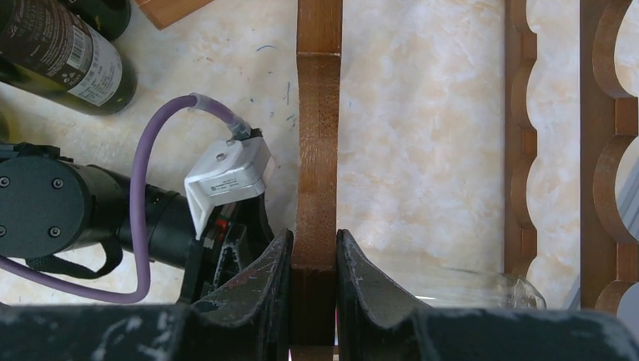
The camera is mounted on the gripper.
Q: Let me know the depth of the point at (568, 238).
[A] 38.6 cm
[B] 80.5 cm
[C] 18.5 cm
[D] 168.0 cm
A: A
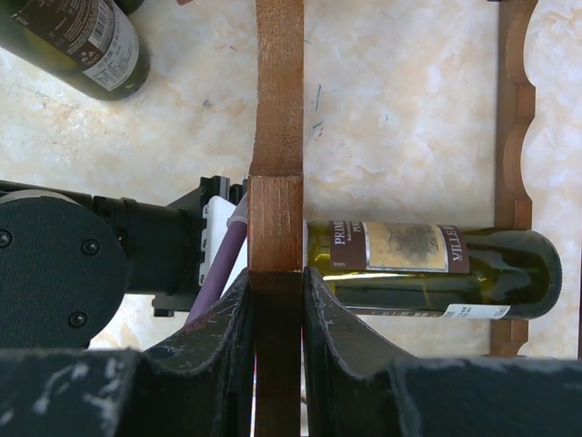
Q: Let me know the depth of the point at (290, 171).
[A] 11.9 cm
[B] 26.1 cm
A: A
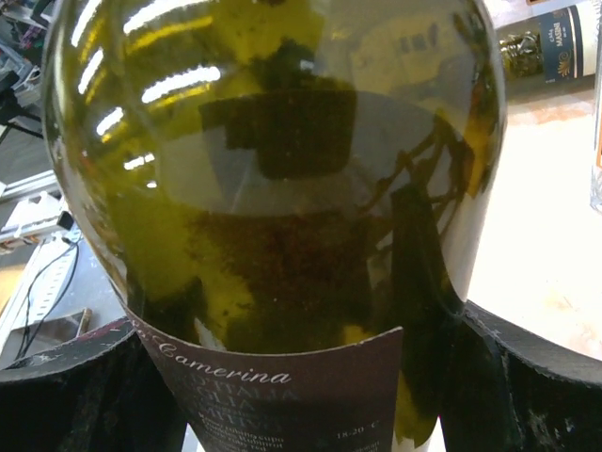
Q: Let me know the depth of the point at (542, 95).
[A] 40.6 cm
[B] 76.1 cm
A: A
